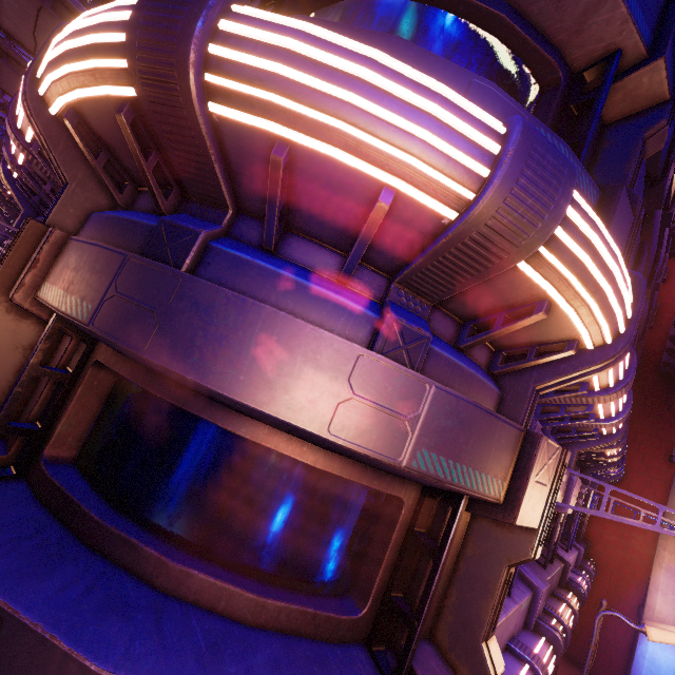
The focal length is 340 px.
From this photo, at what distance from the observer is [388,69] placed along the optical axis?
2008mm

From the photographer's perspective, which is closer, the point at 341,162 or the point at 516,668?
the point at 341,162

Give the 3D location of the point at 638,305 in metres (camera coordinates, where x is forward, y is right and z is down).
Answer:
(3.21, 2.86, -0.31)

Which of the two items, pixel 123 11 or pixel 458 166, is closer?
pixel 458 166

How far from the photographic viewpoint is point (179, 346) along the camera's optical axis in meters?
2.29

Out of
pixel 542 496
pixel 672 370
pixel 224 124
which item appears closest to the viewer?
pixel 224 124

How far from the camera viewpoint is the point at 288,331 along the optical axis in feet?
7.47

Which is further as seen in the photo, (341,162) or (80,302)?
(80,302)

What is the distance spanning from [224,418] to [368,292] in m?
1.58

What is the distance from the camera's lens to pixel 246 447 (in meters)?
2.85

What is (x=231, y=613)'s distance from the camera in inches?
99.2

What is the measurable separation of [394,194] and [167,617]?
10.8 feet

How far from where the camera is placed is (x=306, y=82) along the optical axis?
1.96 metres

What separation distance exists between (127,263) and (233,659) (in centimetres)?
290

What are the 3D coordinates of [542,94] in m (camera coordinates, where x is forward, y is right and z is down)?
(3.82, 2.32, -2.75)

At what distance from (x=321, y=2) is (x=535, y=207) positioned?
12.9ft

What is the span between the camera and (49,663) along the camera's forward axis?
198 cm

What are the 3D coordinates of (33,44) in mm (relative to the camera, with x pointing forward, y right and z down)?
(9156, -8255, -7940)

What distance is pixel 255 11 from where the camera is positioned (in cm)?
205

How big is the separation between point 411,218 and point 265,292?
1.21 metres

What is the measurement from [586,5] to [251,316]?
440 centimetres

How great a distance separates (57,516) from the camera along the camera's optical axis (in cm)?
277

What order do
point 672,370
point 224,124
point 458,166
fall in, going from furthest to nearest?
point 672,370, point 224,124, point 458,166
